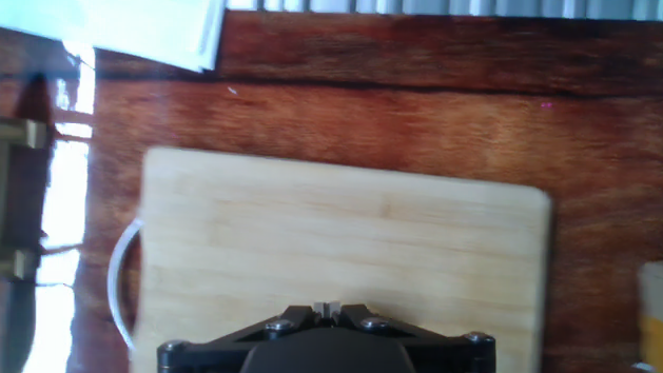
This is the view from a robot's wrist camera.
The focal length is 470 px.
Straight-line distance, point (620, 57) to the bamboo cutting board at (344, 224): 27.3 cm.
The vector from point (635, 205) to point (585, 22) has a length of 16.1 cm.
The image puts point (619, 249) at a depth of 40.6 cm.
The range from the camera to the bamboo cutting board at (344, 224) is 39.7 cm.
